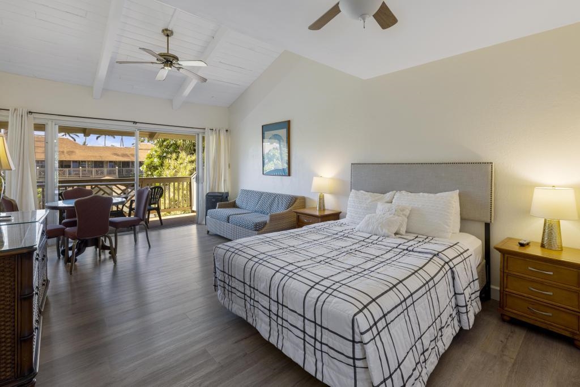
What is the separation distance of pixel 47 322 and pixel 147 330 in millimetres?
881

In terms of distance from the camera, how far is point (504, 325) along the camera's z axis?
2338 mm

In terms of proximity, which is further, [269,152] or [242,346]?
[269,152]

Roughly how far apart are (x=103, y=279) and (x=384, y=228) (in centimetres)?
316

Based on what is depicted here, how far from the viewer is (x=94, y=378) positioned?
1.75m

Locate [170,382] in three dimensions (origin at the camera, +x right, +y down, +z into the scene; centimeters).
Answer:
(-71, 113, 172)

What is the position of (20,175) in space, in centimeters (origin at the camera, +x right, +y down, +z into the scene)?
(-409, -27, 436)

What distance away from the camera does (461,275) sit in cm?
219

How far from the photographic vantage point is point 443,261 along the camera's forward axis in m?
2.13

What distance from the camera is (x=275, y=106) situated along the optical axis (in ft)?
17.3

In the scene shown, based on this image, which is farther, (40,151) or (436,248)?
(40,151)

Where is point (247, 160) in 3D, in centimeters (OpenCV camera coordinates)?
(-92, -72, 620)

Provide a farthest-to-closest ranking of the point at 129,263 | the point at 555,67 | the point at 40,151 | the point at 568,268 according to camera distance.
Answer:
the point at 40,151 > the point at 129,263 > the point at 555,67 > the point at 568,268

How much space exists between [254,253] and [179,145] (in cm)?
612

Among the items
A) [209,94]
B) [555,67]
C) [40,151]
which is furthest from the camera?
[209,94]

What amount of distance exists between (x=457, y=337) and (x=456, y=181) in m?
1.50

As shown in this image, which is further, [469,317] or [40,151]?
[40,151]

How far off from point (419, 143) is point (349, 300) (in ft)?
7.90

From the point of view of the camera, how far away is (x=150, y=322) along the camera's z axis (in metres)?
2.39

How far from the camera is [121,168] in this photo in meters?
5.78

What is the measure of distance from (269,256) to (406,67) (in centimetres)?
268

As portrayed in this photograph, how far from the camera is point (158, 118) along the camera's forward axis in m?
5.73

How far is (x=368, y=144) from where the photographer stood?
3809 mm
